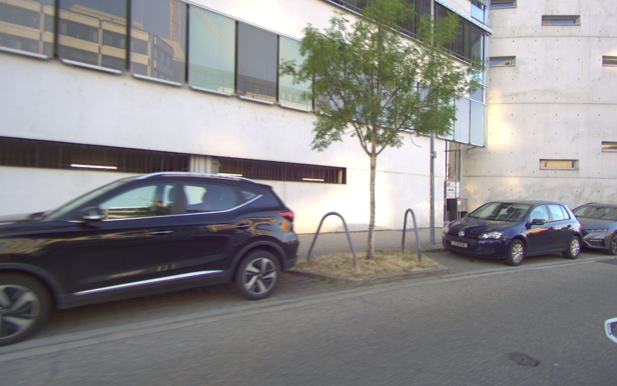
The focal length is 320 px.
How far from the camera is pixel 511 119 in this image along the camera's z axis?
59.3ft

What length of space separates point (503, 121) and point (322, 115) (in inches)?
650

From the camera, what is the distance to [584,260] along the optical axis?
7.82m

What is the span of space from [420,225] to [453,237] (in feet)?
20.7

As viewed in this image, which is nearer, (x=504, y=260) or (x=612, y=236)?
(x=504, y=260)

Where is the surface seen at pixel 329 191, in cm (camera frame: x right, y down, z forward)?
(78, -5, 1154)

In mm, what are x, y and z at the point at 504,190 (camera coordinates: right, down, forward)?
(11142, -147, 18060)

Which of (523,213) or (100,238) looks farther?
(523,213)

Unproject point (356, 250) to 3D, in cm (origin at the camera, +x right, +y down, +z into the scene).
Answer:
(107, 121, 708)

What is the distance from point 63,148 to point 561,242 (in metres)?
13.5

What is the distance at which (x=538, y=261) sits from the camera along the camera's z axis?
745 cm

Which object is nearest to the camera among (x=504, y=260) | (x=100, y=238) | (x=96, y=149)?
(x=100, y=238)

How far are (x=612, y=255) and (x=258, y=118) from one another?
1070 cm

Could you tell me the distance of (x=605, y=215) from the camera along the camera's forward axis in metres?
9.78

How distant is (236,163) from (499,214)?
8.87 m

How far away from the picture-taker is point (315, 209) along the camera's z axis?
36.6 ft

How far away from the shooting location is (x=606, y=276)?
6182 millimetres

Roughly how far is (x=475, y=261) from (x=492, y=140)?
13610 millimetres

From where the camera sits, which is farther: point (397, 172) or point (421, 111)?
point (397, 172)

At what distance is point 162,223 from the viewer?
3.72m

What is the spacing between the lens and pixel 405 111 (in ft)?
18.6

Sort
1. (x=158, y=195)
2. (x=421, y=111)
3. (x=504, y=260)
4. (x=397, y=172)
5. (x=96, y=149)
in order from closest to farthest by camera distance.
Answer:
(x=158, y=195) < (x=421, y=111) < (x=504, y=260) < (x=96, y=149) < (x=397, y=172)

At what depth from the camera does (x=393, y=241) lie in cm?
922
